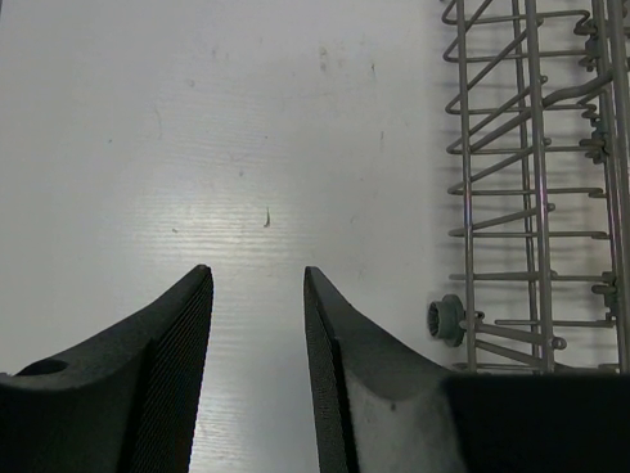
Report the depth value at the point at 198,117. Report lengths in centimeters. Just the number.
38.1
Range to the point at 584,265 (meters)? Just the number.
0.390
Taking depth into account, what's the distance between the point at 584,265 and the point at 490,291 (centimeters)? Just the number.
7.3
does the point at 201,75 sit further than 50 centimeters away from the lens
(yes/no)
No
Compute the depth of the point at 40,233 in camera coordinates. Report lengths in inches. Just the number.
14.2
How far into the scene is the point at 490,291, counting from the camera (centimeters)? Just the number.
38.6
